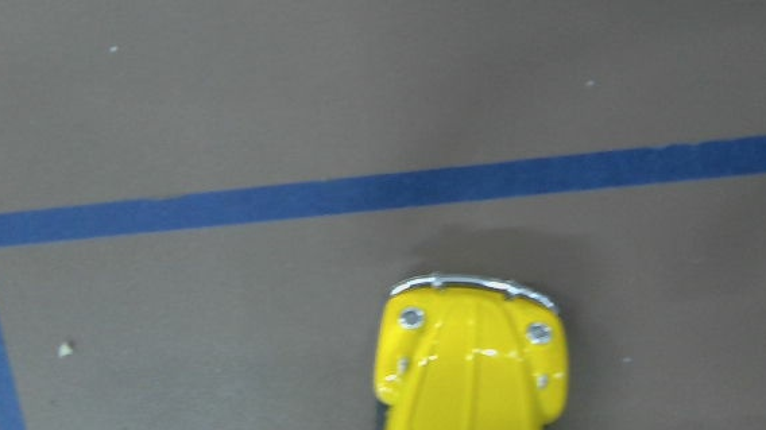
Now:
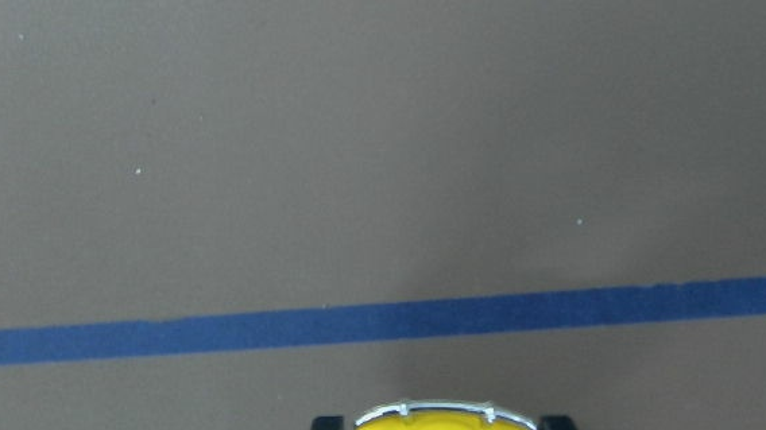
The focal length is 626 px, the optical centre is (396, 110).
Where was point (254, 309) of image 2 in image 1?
[253, 184]
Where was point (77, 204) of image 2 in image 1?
[56, 87]
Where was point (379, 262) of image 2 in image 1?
[378, 133]
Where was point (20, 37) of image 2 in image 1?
out of view
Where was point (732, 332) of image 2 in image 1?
[746, 189]
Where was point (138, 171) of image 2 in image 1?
[113, 49]
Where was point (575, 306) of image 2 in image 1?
[582, 170]
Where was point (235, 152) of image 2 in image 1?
[214, 25]
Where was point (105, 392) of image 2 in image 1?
[118, 266]
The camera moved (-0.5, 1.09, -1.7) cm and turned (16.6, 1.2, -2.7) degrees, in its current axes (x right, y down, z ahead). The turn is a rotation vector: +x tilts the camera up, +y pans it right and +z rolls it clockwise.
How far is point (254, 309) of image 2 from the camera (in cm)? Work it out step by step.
Same point in image 1: (253, 184)
Lens distortion: small
Without the rotation = (253, 184) rotated by (-16.6, -1.2, 2.7) degrees = (219, 373)
Parallax in y = 373 − 309 = 64 px
Pixels from centre = 373 − 110 = 263 px
Depth = (focal length × move down − pixels from centre × move ahead) / parallax = (626 × 1.09 − 263 × (-1.7)) / 64 = (682.34 − (-447.1)) / 64 = 1129.44 / 64 = 17.6 cm
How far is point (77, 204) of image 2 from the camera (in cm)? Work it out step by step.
Same point in image 1: (56, 87)
Lens distortion: small
Without the rotation = (56, 87) rotated by (-16.6, -1.2, 2.7) degrees = (26, 255)
Parallax in x = 26 − 77 = -51 px
Pixels from centre = 26 − 396 = -370 px
Depth = (focal length × move right − pixels from centre × move ahead) / parallax = (626 × (-0.5) − (-370) × (-1.7)) / (-51) = (-313 − 629) / (-51) = -942 / (-51) = 18.5 cm
